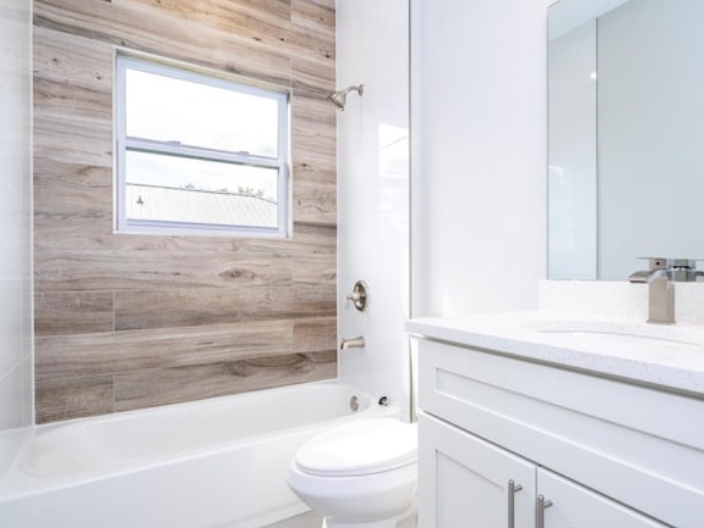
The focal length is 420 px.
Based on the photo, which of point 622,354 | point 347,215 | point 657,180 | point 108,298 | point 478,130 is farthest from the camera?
point 347,215

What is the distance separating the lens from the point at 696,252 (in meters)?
0.96

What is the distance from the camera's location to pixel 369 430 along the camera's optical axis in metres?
1.59

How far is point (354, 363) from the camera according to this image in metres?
2.43

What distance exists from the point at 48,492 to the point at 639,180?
1.99 metres

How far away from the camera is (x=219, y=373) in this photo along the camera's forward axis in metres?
2.33

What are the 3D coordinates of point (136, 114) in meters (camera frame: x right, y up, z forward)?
(-1.06, 0.74, 2.25)

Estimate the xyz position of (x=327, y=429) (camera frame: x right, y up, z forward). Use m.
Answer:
(-0.10, -0.70, 1.80)

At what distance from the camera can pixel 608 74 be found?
1.17m

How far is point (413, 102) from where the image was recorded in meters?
1.94

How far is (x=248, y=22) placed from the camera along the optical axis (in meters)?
2.43

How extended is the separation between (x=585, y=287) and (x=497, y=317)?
31cm

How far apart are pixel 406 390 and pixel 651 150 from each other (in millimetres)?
1374

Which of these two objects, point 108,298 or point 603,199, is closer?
point 603,199

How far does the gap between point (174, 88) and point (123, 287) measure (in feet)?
3.50

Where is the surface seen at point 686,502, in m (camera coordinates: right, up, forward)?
(0.44, -0.32, 0.51)

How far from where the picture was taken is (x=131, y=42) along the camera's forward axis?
2.19 meters

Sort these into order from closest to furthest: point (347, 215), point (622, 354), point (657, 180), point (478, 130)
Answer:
point (622, 354), point (657, 180), point (478, 130), point (347, 215)

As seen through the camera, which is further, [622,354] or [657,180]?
[657,180]

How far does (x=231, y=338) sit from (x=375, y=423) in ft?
3.37

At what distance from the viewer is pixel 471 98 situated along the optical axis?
164 centimetres

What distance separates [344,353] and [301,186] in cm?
103

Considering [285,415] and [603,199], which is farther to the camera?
[285,415]
